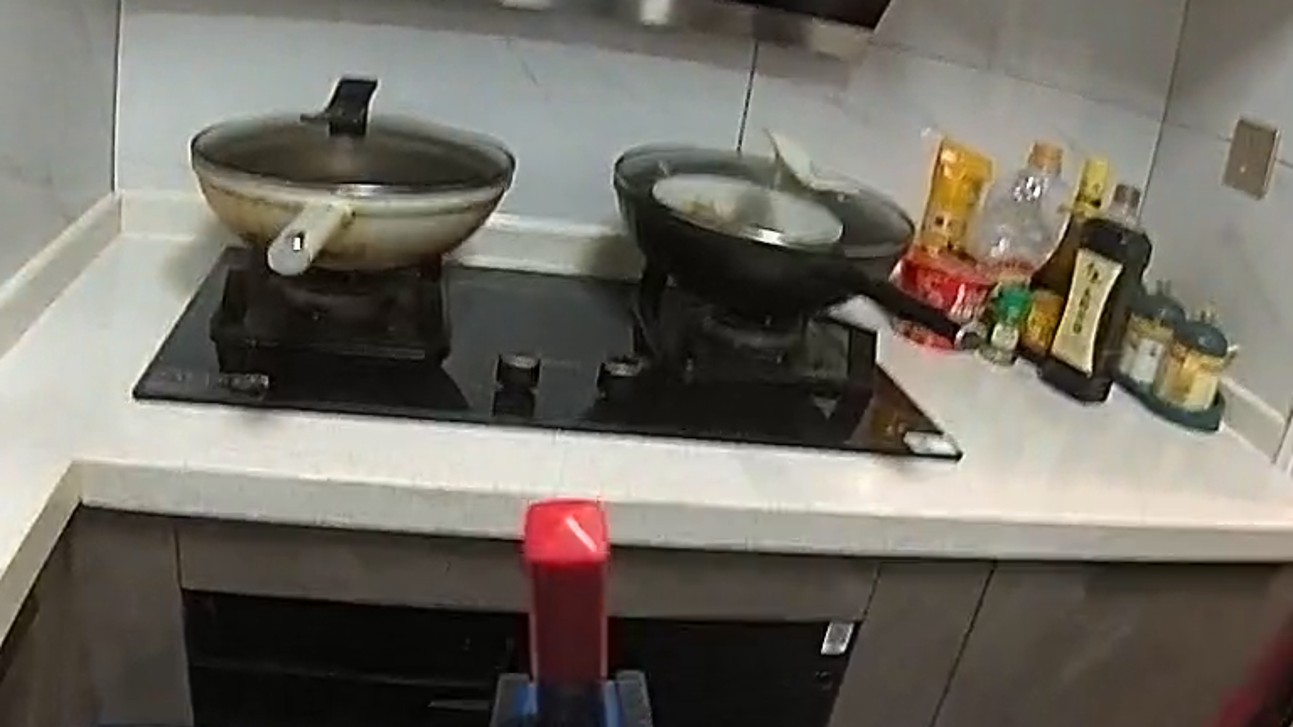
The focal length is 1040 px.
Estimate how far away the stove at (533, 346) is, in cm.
105.3
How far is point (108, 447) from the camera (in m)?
0.743
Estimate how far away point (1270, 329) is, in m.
1.101
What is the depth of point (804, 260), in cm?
94.0
